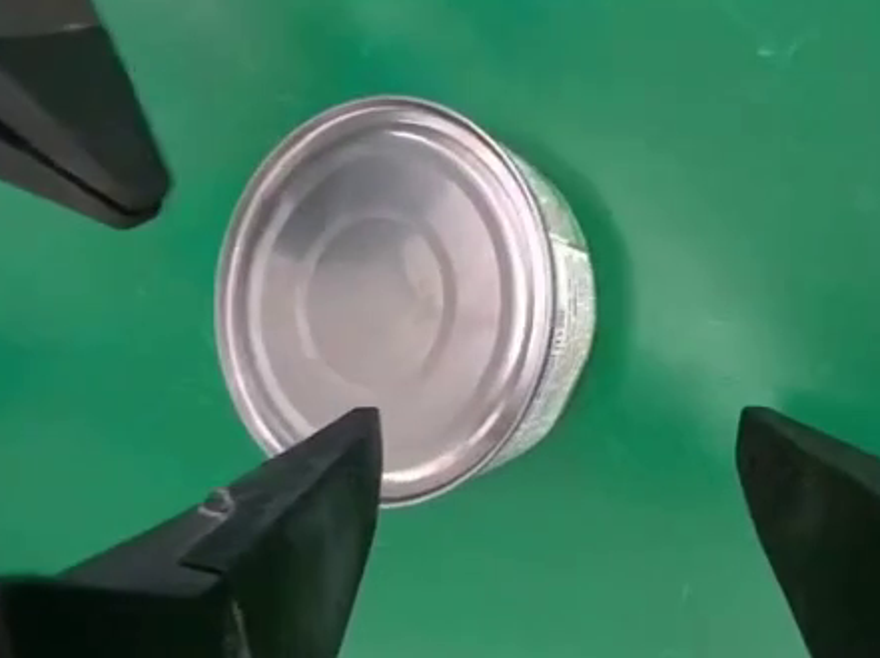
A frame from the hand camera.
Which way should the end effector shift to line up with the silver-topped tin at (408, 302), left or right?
Left.
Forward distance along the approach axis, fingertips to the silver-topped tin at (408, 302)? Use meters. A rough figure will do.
0.03 m.
